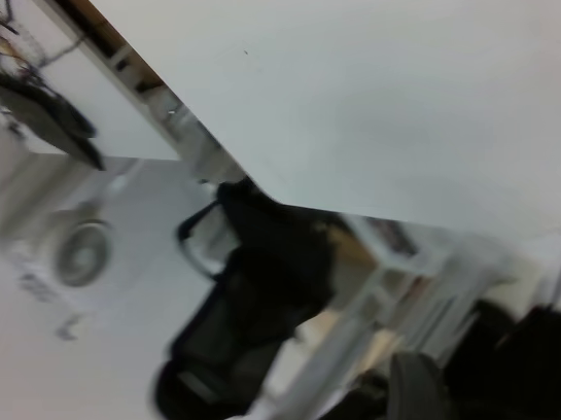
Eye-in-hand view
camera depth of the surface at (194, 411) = 1.31 meters
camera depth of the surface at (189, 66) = 0.70 meters
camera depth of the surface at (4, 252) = 3.01 meters
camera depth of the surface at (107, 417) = 2.76 meters
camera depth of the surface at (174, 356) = 1.33 meters
